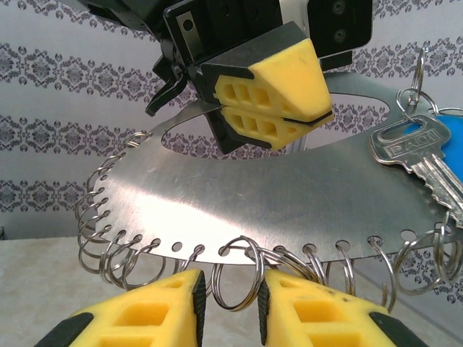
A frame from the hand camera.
[request] Panning which way, left or right, would be sensible if you want the blue tag @ (452, 148) centred in the shot?
[reply] Right
[request] If this photo were flipped vertically, would the blue tag @ (452, 148) appear on the right or left side of the gripper?
[reply] Right
[request] In a left-to-right scan of the image, is the key @ (417, 151) met before or after the midpoint?
[reply] After
